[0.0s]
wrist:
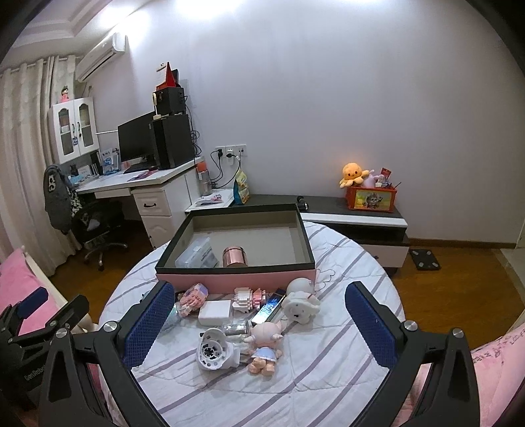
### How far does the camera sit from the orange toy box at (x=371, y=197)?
1179 millimetres

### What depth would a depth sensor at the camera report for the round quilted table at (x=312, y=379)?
184 millimetres

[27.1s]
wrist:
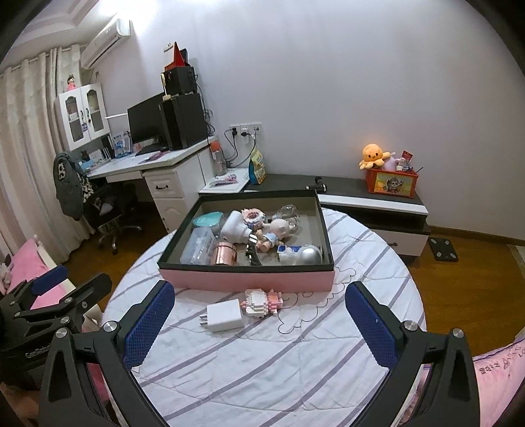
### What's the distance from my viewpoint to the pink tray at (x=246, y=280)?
289 millimetres

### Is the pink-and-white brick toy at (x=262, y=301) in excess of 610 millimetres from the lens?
no

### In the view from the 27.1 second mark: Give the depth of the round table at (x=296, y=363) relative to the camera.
199 millimetres

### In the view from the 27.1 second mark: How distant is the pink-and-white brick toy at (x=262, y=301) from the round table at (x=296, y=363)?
98 millimetres

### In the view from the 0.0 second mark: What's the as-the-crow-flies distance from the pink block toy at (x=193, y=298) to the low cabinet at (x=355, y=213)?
1158 millimetres

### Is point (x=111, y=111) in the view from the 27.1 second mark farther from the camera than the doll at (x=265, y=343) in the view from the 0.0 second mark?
yes

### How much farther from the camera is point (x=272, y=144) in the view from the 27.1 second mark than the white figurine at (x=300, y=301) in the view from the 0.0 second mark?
1144 millimetres

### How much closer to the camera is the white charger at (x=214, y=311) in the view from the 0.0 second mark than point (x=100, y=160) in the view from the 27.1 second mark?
1519 millimetres

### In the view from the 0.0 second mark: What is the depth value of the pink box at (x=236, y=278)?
321 millimetres

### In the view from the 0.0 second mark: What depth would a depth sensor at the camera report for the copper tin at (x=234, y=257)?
360 millimetres

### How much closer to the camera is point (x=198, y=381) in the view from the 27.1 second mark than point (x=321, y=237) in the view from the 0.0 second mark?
282 millimetres

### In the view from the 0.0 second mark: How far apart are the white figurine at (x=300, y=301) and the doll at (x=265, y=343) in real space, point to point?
74 millimetres

